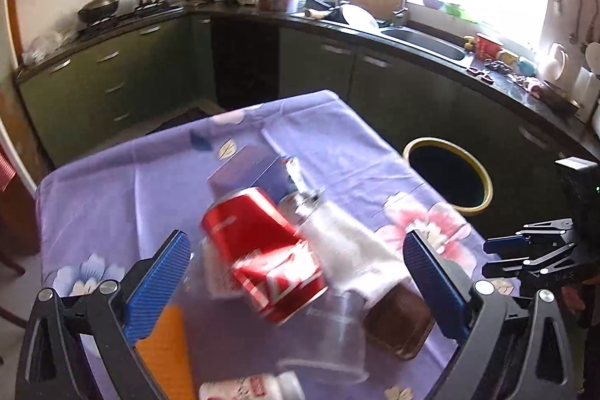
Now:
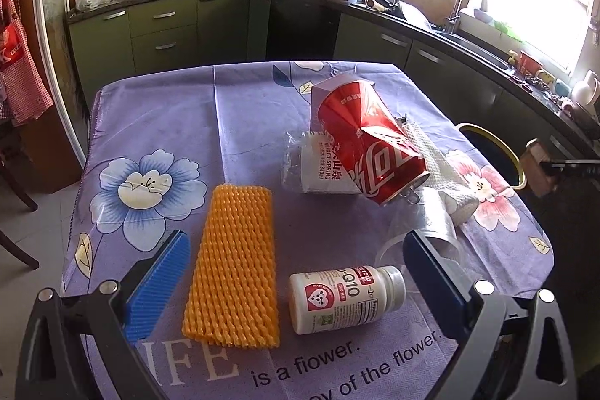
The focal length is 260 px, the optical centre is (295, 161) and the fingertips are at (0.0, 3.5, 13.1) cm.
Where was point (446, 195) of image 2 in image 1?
[358, 294]
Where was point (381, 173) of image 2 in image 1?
[257, 307]
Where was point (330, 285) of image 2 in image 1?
[227, 397]
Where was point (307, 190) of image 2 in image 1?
[213, 298]
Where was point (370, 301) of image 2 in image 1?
out of view
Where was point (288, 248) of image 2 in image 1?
[202, 358]
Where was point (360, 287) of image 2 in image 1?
[253, 399]
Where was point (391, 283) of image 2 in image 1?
[286, 394]
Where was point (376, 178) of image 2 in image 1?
[258, 311]
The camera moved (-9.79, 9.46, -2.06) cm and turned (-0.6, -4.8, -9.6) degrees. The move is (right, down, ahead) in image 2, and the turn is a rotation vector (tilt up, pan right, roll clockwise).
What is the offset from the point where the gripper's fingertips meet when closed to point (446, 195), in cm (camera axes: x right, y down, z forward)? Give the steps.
Same point in image 1: (358, 294)
Lens distortion: too large to triangulate
Depth ~ 22.9 cm
Right of the camera ~ 15.2 cm
Down from the camera ~ 3.4 cm
Offset = (right, down, depth) - fingertips = (15.2, 3.4, 22.9) - (0.0, 3.5, 13.1) = (15.2, -0.1, 9.8) cm
Would closing now pinch that exact spot? no
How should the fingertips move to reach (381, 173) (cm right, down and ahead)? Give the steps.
Same point in image 1: (257, 307)
Lens distortion: too large to triangulate
Depth ~ 19.8 cm
Right of the camera ~ 6.8 cm
Down from the camera ~ 1.0 cm
Offset = (right, down, depth) - fingertips = (6.8, 1.0, 19.8) - (0.0, 3.5, 13.1) = (6.8, -2.5, 6.7) cm
Would closing now pinch that exact spot? no
